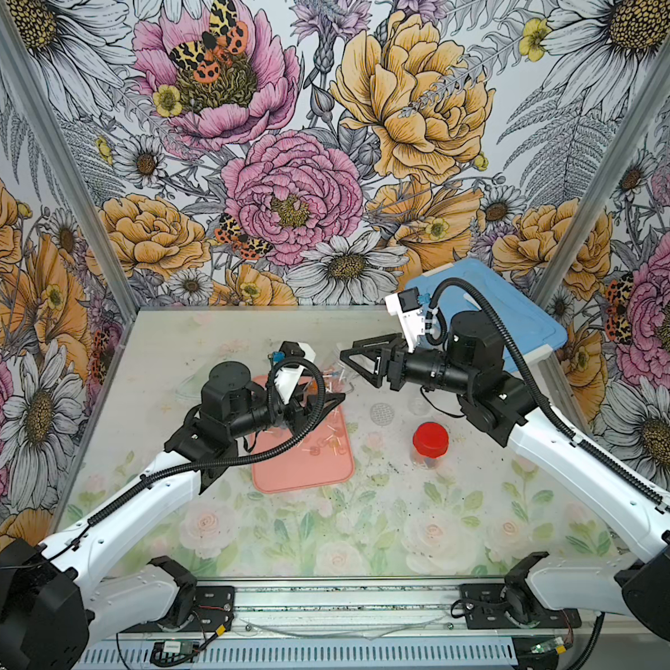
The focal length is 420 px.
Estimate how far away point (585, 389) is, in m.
1.059
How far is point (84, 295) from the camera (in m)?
1.036
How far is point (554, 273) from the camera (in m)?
1.154
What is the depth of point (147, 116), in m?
0.874
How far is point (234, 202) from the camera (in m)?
1.028
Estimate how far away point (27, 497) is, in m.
0.831
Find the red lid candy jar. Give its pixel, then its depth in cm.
(430, 440), 87.4 cm
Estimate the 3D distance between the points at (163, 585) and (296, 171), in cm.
84.6
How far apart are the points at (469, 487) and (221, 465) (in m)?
0.574
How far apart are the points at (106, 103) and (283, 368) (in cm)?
68.7
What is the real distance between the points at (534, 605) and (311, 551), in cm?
38.5
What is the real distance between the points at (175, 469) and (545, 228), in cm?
104.5
